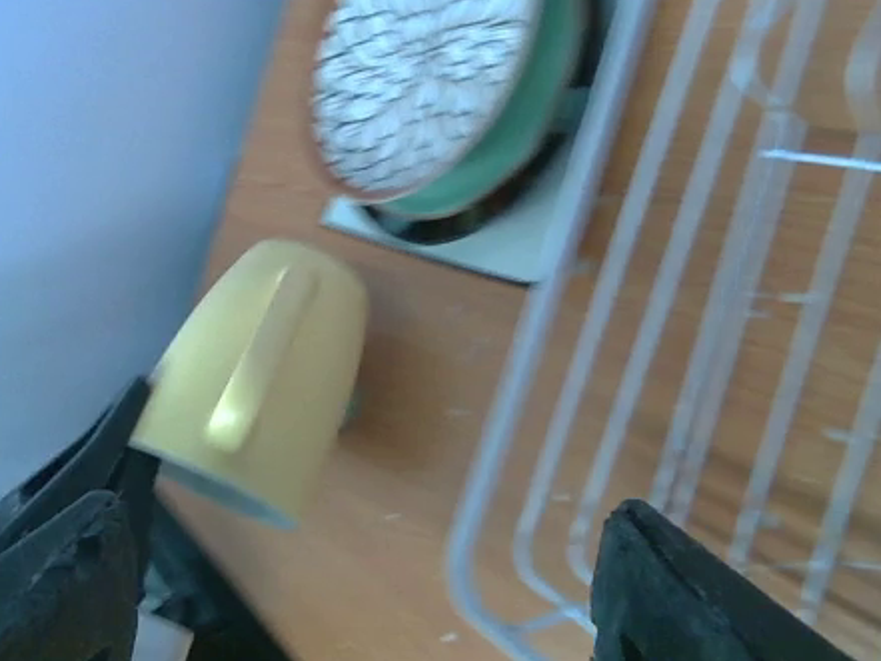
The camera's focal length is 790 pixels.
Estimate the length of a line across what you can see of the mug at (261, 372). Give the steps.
True size ≈ 7.4 cm
Endpoints: (177, 333), (343, 410)
Size in the image = √((343 − 177)² + (410 − 333)²) = 183 px
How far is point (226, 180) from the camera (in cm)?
84.1
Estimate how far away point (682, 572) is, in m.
0.073
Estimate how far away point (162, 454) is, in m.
0.282
